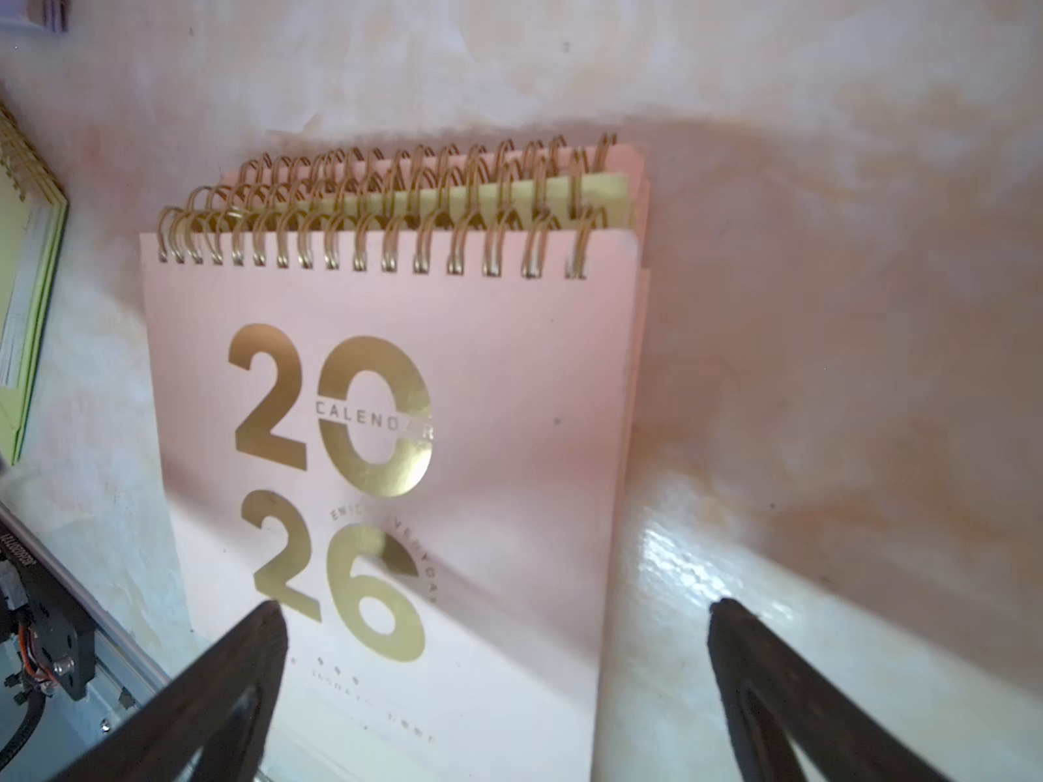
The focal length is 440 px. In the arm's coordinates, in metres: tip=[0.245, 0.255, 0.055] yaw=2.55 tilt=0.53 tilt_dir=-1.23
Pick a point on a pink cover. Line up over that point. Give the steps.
Pink cover: at (518, 348)
Spot straight below the gripper: (510, 605)
Offset right in the image ≈ 0.003 m
Offset up in the image ≈ 0.056 m
Image right, in the arm's axes = (cos(yaw), sin(yaw)) = (cos(2.55), sin(2.55)) = (-0.830, 0.558)
Image up, in the arm's axes = (-sin(yaw), cos(yaw)) = (-0.558, -0.830)
Move = offset right × image right + offset up × image up = 0.003 × (-0.830, 0.558) + 0.056 × (-0.558, -0.830) = (-0.034, -0.045) m
New position = tip + move = (0.245, 0.255) + (-0.034, -0.045) = (0.211, 0.210) m
Length of the move = √((-0.034)² + (-0.045)²) = 0.056 m
Lined up before moving (within 0.02 m)? 0.056 ≥ 0.02, so no
